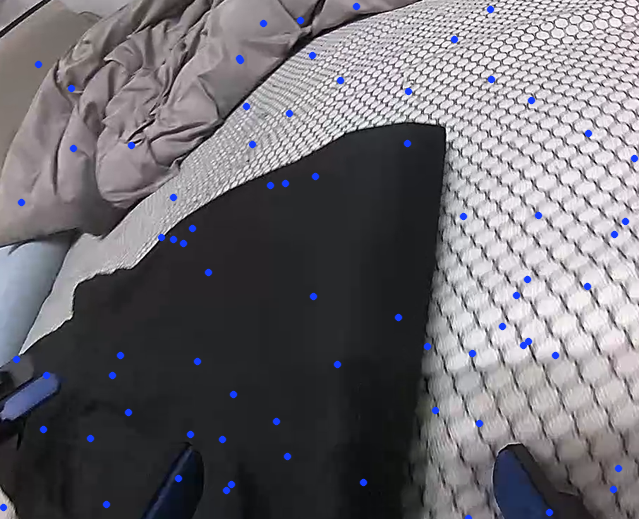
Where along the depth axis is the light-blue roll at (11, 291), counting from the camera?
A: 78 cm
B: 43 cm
A: 78 cm
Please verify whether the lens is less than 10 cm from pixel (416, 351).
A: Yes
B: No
B: No
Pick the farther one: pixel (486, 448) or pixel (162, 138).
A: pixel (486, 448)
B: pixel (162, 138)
B: pixel (162, 138)
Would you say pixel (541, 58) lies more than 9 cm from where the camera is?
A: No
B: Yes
B: Yes
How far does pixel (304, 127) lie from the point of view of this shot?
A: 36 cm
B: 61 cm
A: 36 cm
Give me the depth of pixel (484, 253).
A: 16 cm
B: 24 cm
A: 16 cm
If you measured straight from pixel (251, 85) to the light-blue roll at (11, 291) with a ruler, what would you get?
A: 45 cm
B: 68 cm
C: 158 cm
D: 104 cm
B: 68 cm
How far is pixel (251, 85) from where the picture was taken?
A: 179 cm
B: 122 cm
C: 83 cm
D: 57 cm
D: 57 cm
